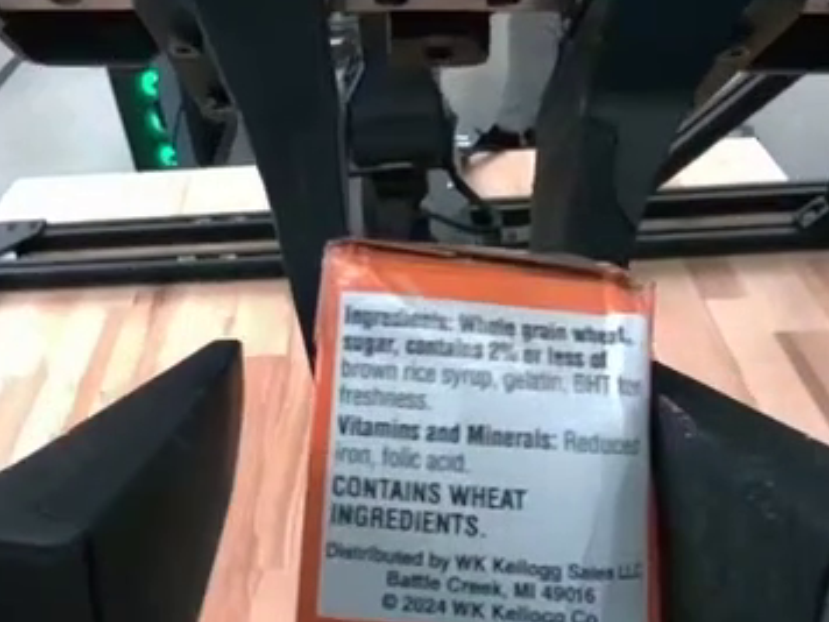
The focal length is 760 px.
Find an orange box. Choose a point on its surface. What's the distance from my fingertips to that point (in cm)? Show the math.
Where the fingertips would meet: pixel (424, 378), depth ~ 11.0 cm
Orange box: pixel (480, 504), depth ~ 7.7 cm
Forward = object depth - fingertip depth = 7.7 - 11.0 = -3.3 cm
Right of the fingertips ~ 0.3 cm
Down from the fingertips ~ 0.7 cm
Straight-line distance = sqrt(forward**2 + right**2 + down**2) = sqrt((-3.3)**2 + 0.3**2 + 0.7**2) = 3.4 cm
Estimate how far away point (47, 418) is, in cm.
53.6
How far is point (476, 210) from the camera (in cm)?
63.8
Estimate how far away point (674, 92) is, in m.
0.114
